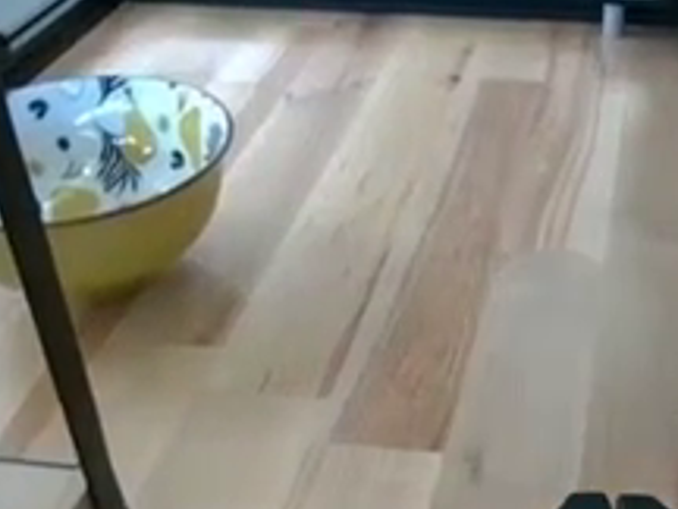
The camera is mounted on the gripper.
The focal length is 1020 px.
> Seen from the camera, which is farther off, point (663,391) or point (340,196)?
point (340,196)
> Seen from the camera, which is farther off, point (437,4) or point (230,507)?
point (437,4)
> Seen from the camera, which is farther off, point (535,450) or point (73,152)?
point (73,152)
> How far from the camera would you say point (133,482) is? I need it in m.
0.329
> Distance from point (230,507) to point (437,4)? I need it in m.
0.422
